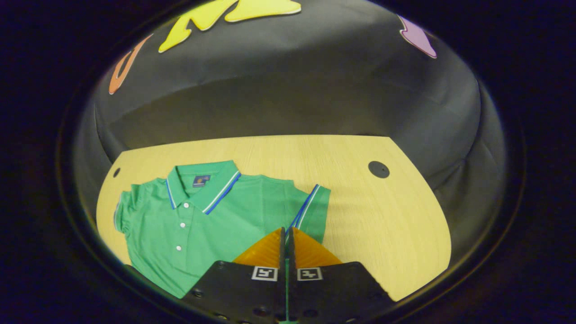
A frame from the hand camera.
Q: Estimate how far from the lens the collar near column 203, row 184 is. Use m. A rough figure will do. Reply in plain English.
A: Looking through the camera, the collar near column 203, row 184 is about 0.24 m away.
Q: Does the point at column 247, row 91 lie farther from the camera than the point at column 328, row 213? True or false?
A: true
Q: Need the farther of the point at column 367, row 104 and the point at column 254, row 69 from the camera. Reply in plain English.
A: Checking the point at column 367, row 104 against the point at column 254, row 69, the farther from the camera turns out to be the point at column 367, row 104.
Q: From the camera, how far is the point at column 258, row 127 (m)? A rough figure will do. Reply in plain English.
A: The point at column 258, row 127 lies at roughly 0.34 m from the camera.
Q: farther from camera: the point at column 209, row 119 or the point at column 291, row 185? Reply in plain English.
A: In this photo, of the point at column 209, row 119 and the point at column 291, row 185, the more distant one is the point at column 209, row 119.
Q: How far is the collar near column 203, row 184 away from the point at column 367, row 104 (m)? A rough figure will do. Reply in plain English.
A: The direct distance between the collar near column 203, row 184 and the point at column 367, row 104 works out to 0.40 m.
